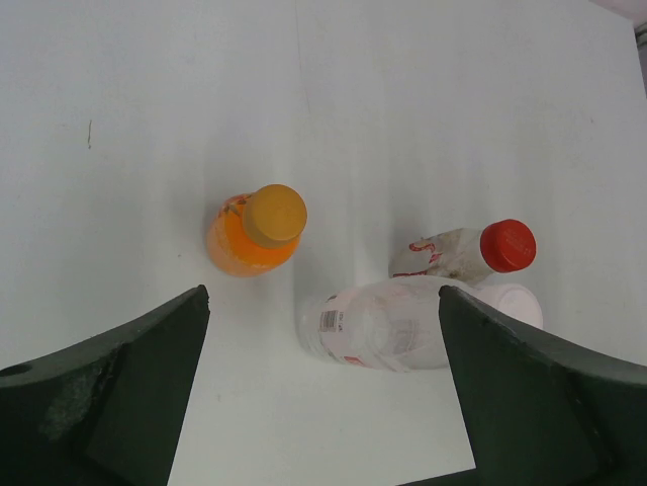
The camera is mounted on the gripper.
Operator: Given the spot at pixel x=459, y=53 and the spot at pixel x=381, y=167, return the one farther from the camera.
Robot: The spot at pixel x=459, y=53
Operator: Let me know the depth of the spot at pixel x=256, y=48. I need it in mm.
Robot: 402 millimetres
Operator: What's the difference between how far the spot at pixel x=347, y=397 is and how far the spot at pixel x=623, y=468 is from the camera? I need it in mm.
Robot: 318 millimetres
Operator: camera to the spot at pixel x=300, y=339 distance pls
I need it in mm.
Robot: 367 millimetres
Operator: What's the depth to the spot at pixel x=87, y=366? I need it in mm.
Robot: 76 millimetres
Operator: In three-dimensional space, how far apart are the spot at pixel x=87, y=366 and the spot at pixel x=381, y=167? I need it in mm.
Robot: 396 millimetres
Operator: Checking: how far is the spot at pixel x=347, y=397 from the spot at pixel x=256, y=48? I need it in mm.
Robot: 360 millimetres
